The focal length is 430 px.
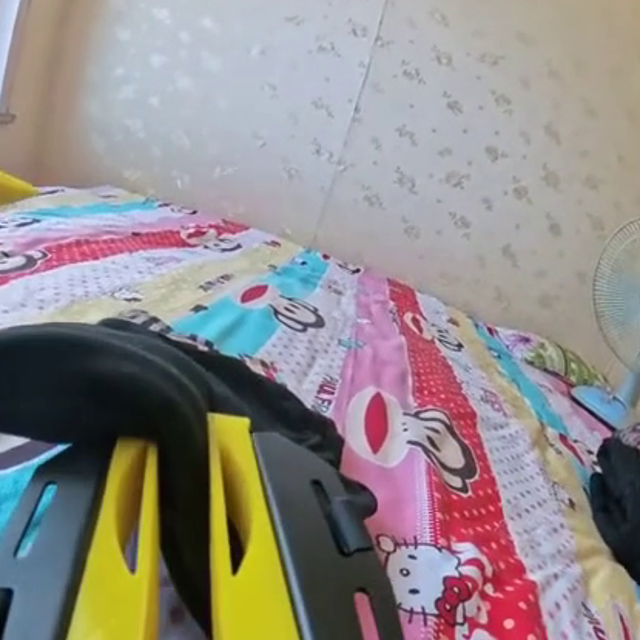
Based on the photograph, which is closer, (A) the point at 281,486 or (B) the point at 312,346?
(A) the point at 281,486

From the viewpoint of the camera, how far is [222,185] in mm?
1612

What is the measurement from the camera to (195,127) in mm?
1575

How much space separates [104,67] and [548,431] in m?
1.929

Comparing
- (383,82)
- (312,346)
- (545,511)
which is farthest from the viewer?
(383,82)

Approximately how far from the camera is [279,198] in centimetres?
160.2

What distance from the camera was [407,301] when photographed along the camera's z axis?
53.80 inches

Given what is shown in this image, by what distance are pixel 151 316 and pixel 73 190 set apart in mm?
1152

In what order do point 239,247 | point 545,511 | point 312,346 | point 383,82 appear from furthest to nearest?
1. point 383,82
2. point 239,247
3. point 312,346
4. point 545,511

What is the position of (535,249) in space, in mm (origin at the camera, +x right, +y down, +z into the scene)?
(783, -282, 1543)

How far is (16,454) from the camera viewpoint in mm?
195

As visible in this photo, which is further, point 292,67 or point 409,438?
point 292,67

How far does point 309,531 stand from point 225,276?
73.7 centimetres

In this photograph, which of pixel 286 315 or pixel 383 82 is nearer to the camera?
pixel 286 315

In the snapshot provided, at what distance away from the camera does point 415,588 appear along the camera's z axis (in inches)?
8.89

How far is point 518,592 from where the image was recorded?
0.837 ft

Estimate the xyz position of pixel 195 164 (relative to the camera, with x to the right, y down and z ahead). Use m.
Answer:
(-0.438, -0.611, 1.605)

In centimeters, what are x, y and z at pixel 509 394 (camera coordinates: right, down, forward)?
(39.5, 12.9, 87.3)

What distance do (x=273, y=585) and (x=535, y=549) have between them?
38.6 centimetres

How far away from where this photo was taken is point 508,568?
11.58 inches

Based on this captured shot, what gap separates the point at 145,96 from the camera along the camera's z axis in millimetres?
1562

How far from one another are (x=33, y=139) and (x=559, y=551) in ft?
6.909

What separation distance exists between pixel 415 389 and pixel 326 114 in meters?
1.213
